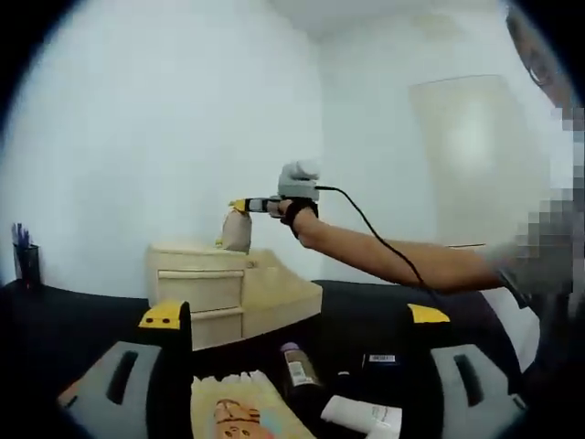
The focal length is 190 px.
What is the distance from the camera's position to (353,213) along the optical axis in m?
0.828

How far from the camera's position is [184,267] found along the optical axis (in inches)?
8.20

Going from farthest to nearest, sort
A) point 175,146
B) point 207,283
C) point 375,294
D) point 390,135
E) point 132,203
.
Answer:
point 390,135 > point 375,294 > point 175,146 > point 132,203 > point 207,283

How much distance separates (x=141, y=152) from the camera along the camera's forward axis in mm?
359

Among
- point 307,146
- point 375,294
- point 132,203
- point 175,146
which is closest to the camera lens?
point 132,203

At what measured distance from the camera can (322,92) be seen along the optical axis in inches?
39.85

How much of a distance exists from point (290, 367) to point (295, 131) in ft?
2.828

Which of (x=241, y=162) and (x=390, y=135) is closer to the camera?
(x=241, y=162)

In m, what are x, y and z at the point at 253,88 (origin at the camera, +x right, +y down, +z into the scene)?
(-0.175, -0.538, 0.651)

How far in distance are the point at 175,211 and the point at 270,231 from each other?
1.114 ft

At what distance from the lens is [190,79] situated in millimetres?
447

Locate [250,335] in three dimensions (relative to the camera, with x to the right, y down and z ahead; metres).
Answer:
(-0.075, 0.192, 0.273)

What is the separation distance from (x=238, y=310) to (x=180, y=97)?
606 millimetres

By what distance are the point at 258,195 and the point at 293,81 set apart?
686 millimetres

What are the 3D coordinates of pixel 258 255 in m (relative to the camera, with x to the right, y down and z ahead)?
(-0.108, 0.103, 0.535)

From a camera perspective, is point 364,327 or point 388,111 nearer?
point 364,327

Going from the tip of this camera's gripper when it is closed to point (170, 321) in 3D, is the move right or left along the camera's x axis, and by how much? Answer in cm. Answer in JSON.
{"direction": "left", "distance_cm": 6.1}

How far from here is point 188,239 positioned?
462 mm

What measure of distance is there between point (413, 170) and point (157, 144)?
2.919 ft

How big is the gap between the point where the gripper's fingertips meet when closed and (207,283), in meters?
0.162

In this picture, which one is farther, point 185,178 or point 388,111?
point 388,111

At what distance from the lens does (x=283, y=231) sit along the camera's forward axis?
0.735 meters

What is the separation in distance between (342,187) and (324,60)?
0.998 m

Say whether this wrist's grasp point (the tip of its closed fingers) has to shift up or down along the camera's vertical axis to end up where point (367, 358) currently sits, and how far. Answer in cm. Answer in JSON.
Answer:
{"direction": "down", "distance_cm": 11.3}

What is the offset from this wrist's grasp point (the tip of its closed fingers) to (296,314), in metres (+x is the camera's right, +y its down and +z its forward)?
(0.003, 0.141, 0.233)

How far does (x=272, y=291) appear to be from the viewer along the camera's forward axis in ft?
1.076

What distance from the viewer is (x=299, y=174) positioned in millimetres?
335
